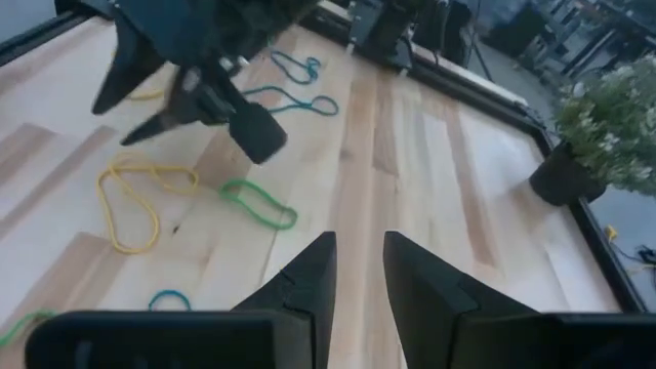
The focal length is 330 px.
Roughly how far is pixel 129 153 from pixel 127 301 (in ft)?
0.438

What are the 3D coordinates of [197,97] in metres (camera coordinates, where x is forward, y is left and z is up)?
(0.231, 0.092, 0.062)

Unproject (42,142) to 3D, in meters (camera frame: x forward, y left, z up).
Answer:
(0.263, 0.229, 0.036)

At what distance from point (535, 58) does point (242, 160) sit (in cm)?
482.3

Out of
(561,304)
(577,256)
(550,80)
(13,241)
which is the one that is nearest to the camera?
(13,241)

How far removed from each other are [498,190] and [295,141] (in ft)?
1.027

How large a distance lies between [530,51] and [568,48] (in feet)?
1.420

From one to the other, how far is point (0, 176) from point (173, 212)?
0.383ft

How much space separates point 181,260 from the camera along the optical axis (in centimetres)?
24.7

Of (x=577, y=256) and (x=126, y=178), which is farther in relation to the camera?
(x=577, y=256)

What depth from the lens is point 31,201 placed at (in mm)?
233

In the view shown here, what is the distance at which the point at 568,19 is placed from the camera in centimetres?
399.5

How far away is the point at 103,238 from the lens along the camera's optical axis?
23.6 centimetres

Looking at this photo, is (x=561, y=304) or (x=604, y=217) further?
(x=604, y=217)

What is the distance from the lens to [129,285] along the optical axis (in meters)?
0.223

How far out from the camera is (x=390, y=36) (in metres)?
0.582

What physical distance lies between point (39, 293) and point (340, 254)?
216 mm

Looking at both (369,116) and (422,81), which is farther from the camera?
(422,81)

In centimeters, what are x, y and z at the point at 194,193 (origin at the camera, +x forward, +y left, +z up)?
(28.8, 11.7, -0.5)

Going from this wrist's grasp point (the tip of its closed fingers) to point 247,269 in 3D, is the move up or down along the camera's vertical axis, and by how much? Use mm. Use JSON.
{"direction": "down", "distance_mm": 46}

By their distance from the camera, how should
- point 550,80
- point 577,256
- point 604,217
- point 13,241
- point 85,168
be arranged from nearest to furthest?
1. point 13,241
2. point 85,168
3. point 577,256
4. point 604,217
5. point 550,80

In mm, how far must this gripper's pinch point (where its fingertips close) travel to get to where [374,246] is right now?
227

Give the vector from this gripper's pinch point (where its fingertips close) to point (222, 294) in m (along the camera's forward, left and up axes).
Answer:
(0.135, 0.089, -0.060)

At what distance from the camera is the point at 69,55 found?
1.089ft

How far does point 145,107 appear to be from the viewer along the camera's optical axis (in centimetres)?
32.8

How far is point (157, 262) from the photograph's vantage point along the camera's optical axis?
24.0 cm

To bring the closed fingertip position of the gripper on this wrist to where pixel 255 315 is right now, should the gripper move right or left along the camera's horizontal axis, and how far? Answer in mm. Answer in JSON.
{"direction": "left", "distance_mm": 18}
